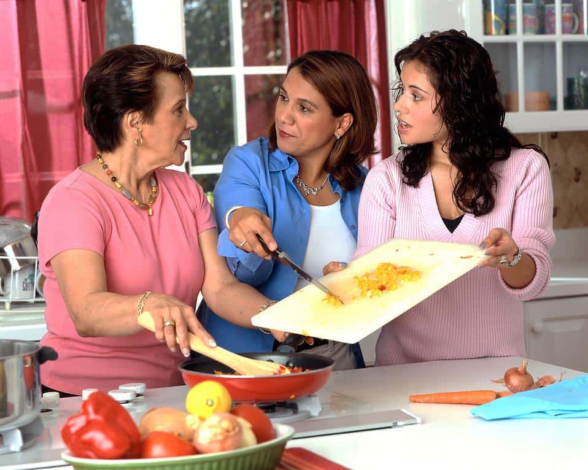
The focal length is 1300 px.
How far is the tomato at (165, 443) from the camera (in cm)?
150.8
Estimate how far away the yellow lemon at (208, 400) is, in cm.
156.4
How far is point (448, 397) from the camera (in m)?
1.954
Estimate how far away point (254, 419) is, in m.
1.576
